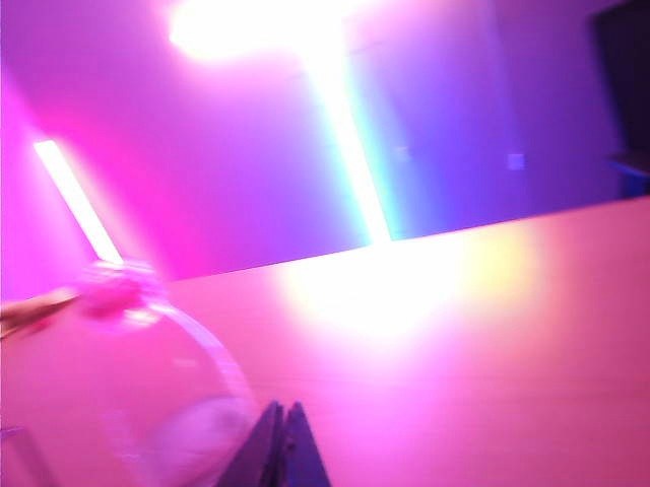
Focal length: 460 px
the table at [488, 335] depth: 0.47 m
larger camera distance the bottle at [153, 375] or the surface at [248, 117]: the surface at [248, 117]
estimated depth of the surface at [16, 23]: 2.25 m
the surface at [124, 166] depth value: 2.37 m
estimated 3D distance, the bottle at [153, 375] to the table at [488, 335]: 0.43 m
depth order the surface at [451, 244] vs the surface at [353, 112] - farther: the surface at [353, 112]
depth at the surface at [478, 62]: 1.70 m
